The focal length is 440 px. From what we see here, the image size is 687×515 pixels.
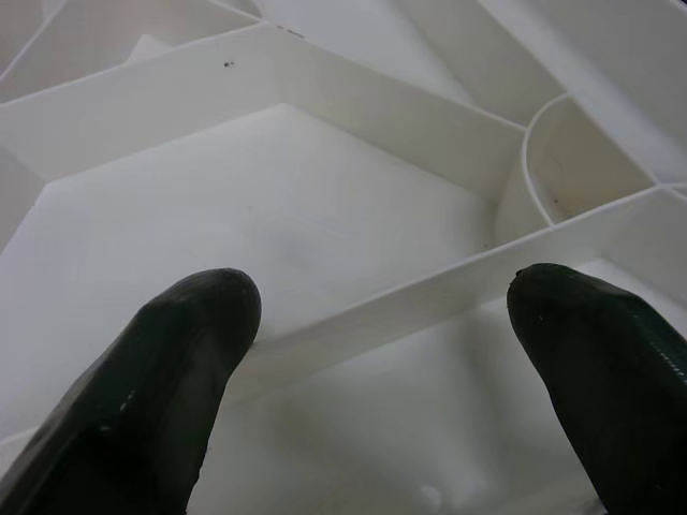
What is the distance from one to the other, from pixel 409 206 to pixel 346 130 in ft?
0.148

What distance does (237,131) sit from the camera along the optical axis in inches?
6.93

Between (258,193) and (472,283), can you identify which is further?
(258,193)

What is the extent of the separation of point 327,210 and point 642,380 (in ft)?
0.357

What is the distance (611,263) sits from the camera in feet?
0.408

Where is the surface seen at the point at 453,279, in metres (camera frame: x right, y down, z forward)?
(0.025, 0.005, 0.104)

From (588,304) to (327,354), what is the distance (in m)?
0.061

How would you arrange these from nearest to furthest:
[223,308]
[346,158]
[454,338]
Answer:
[223,308] → [454,338] → [346,158]

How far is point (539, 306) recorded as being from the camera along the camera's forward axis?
3.45 inches

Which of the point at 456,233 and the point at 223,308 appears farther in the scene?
the point at 456,233

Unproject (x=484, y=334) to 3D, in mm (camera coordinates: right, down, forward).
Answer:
(37, 21, 119)

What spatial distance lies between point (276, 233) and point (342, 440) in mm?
71

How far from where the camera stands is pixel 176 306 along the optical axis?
7.2 centimetres

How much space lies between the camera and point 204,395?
72 millimetres

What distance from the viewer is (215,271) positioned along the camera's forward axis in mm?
94

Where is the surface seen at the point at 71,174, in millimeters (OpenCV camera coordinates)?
(-114, -34, 177)

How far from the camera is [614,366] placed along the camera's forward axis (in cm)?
6.5

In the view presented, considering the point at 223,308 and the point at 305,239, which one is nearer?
the point at 223,308

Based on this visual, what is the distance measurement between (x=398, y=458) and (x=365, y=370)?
0.075 feet

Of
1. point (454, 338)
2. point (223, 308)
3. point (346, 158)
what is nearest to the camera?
point (223, 308)

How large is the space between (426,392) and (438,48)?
15.0 cm

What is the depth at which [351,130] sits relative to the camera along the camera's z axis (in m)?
0.171

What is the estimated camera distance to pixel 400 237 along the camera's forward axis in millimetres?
143
